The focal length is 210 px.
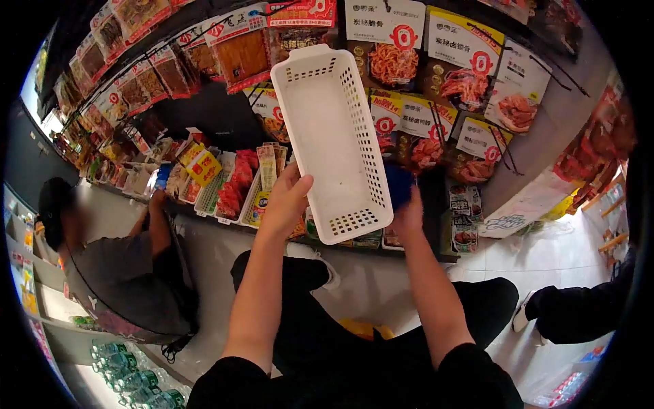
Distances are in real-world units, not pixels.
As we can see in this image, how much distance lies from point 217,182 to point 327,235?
73.4 centimetres

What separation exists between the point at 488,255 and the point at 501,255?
102 mm

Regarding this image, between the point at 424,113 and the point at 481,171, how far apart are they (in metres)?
0.287

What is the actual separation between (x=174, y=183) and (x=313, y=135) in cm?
80.1

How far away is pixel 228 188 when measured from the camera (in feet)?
2.470

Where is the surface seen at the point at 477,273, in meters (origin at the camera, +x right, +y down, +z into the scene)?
(0.716, 0.350, 0.733)

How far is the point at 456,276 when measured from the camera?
0.695m

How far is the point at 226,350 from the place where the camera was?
0.856 feet

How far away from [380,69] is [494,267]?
1017 mm

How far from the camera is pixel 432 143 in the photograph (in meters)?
0.573

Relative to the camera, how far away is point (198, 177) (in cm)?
75.4

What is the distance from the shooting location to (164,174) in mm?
820

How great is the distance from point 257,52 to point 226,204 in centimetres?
53.3

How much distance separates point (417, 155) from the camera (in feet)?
2.009

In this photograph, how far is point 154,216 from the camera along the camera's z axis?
642 millimetres

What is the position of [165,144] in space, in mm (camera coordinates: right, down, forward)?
(-910, -307, 924)

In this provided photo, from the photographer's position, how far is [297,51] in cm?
24.1

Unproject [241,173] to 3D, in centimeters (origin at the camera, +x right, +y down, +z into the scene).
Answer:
(-32.3, -9.7, 77.3)
